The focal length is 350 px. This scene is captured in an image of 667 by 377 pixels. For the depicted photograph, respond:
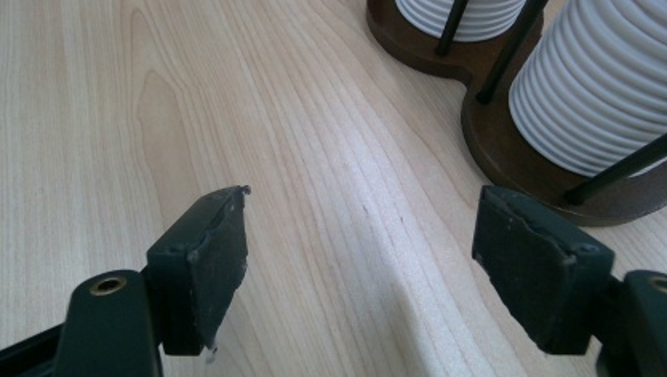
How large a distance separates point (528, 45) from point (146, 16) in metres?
0.238

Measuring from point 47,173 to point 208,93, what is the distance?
0.295 ft

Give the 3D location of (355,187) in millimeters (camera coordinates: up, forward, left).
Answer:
(0, 170, -11)

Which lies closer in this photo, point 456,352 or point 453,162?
point 456,352

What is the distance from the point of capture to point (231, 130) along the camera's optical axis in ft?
0.608

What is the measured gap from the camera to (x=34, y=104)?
0.193m

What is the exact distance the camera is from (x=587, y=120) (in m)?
0.138

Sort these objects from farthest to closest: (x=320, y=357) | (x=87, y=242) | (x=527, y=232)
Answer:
(x=87, y=242)
(x=320, y=357)
(x=527, y=232)

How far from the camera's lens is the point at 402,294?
0.148 m

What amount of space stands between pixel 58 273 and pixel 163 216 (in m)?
0.049

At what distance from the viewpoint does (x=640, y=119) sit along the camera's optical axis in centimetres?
12.6

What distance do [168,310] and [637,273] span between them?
0.089m

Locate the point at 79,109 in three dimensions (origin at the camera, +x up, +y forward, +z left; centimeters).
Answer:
(4.4, 19.1, 14.1)

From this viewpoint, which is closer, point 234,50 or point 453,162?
point 453,162

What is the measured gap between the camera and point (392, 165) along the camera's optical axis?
176 millimetres

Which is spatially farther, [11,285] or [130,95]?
[130,95]

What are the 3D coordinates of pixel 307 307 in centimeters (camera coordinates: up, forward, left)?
(-5.0, 14.5, 1.1)

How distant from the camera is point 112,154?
0.178m

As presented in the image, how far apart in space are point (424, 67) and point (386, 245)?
108 mm

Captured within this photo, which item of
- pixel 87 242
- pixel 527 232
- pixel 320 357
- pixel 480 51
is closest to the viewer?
pixel 527 232

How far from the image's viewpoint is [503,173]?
0.534 ft

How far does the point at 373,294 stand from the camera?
0.147 metres

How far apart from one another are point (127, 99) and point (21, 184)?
0.066 metres
